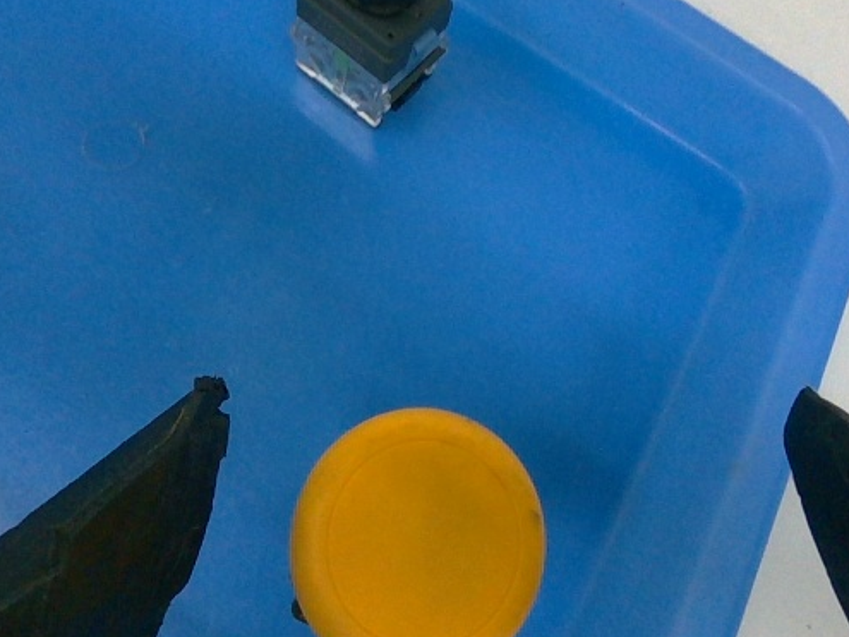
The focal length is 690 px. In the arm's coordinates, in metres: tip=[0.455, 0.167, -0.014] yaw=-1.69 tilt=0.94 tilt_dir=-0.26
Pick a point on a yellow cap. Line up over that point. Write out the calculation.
Yellow cap: pixel (419, 527)
Where the gripper would land: (495, 423)
Error right in the picture ≈ -0.011 m
Error up in the picture ≈ -0.015 m
Picture right, in the arm's axes = (cos(yaw), sin(yaw)) = (cos(-1.69), sin(-1.69)) = (-0.119, -0.993)
Picture up, in the arm's axes = (-sin(yaw), cos(yaw)) = (0.993, -0.119)
Move = error right × picture right + error up × picture up = -0.011 × (-0.119, -0.993) + (-0.015) × (0.993, -0.119) = (-0.014, 0.013) m
New position = tip + move = (0.455, 0.167) + (-0.014, 0.013) = (0.441, 0.180) m
Length of the move = √((-0.014)² + 0.013²) = 0.019 m
Lined up already (within 0.02 m)? 0.019 < 0.02, so yes
